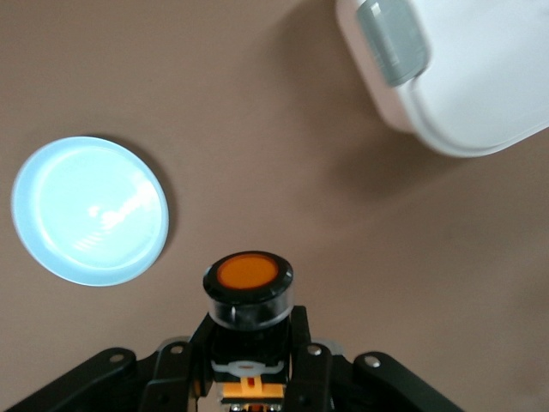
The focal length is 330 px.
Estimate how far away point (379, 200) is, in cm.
42.6
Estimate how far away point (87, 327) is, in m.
0.446
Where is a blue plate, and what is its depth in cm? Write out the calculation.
Location: (90, 208)
Edges: (12, 211), (167, 211)
Span in pixels = 167 − 12 = 155 px
Actual span ≈ 18.2 cm
Distance = focal length × actual span / span in pixels = 330 × 18.2 / 155 = 38.7 cm
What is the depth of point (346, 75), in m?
0.395
